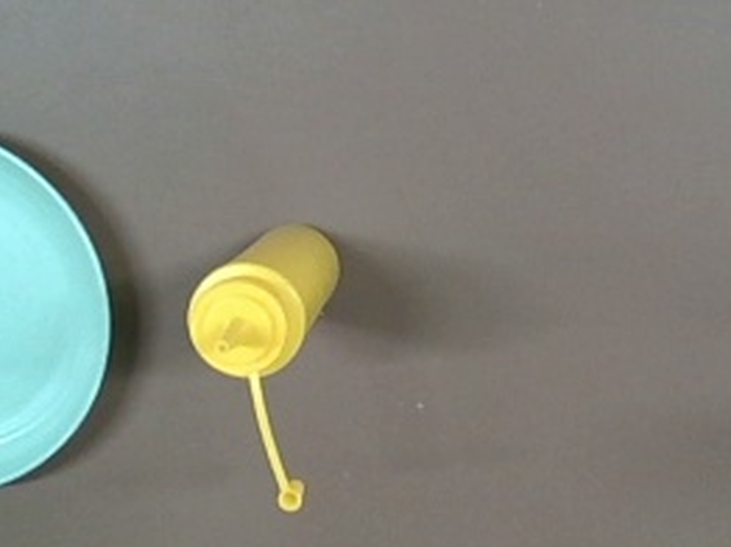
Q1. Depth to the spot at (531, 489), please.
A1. 0.585 meters or so.

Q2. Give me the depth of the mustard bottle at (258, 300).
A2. I'd say 0.430 meters.

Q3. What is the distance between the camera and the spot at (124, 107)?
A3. Looks like 0.570 meters.

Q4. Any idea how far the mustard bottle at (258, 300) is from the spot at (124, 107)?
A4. Roughly 0.188 meters.

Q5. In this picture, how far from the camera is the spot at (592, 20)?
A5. Roughly 0.536 meters.

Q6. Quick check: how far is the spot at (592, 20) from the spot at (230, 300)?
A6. My estimate is 0.241 meters.

